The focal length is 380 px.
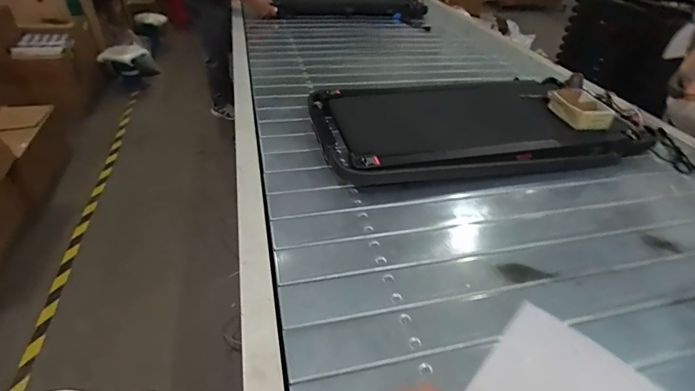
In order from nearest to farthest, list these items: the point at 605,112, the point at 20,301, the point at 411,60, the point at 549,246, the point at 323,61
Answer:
the point at 549,246 → the point at 605,112 → the point at 20,301 → the point at 323,61 → the point at 411,60

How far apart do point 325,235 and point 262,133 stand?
1.670 feet

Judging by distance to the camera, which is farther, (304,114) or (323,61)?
(323,61)

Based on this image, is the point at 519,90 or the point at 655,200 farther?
the point at 519,90

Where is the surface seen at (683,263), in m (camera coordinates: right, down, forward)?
(0.805, 0.164, 0.908)

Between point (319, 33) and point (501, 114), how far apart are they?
144.1cm

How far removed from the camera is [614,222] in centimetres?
99.9

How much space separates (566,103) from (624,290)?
717mm

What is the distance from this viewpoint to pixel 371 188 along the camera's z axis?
105.0cm

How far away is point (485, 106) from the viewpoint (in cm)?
138.4

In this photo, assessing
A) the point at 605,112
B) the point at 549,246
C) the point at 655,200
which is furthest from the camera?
the point at 605,112

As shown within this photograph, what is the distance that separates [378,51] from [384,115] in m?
1.21

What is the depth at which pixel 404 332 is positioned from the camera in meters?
0.70

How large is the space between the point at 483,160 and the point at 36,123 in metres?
2.28

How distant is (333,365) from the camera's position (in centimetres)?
68.3

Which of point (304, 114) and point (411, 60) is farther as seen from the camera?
point (411, 60)

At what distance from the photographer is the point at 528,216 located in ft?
3.29

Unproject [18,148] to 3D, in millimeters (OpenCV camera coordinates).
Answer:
(-1622, -231, 1864)

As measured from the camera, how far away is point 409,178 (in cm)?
105.0

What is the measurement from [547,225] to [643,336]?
319 mm

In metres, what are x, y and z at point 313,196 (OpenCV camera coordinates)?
(-0.093, 0.002, 1.037)

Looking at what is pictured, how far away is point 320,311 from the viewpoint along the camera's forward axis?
28.65 inches

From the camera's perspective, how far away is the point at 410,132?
1.37 m
